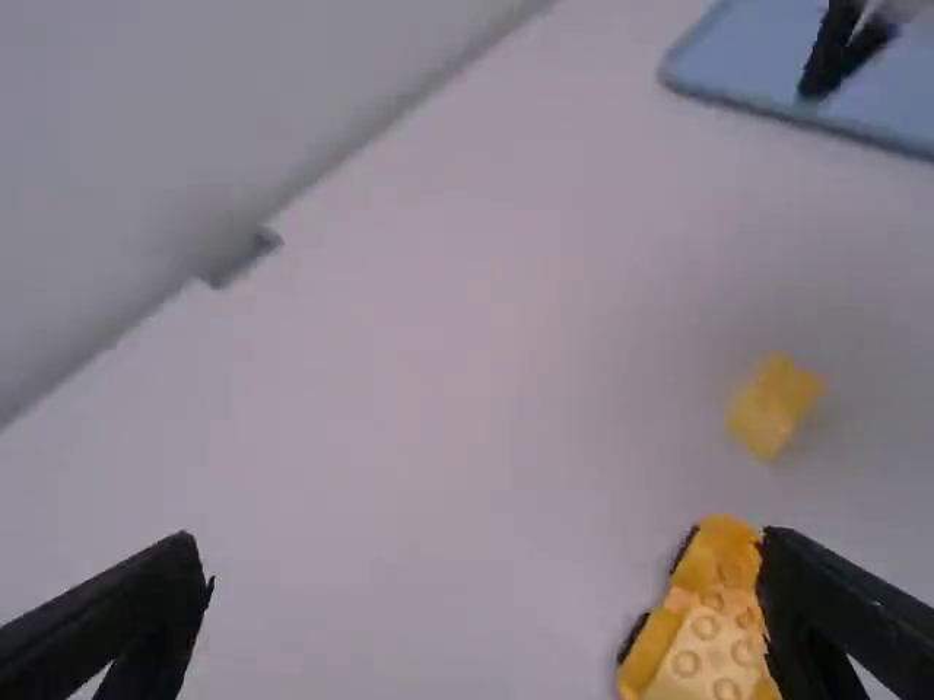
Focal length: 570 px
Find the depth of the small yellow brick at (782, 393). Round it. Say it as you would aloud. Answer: thirty centimetres
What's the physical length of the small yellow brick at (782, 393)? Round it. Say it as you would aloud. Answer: five centimetres
